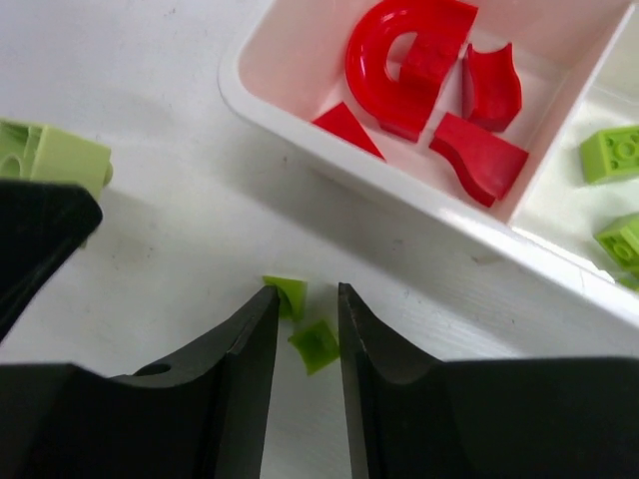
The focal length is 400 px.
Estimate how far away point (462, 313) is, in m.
0.15
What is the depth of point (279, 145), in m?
0.17
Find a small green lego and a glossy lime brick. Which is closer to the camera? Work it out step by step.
Small green lego: at (611, 152), depth ~ 13.3 cm
Glossy lime brick: at (316, 343), depth ~ 15.6 cm
Comparison: 13.3 < 15.6
Answer: small green lego
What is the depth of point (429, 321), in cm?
15.2
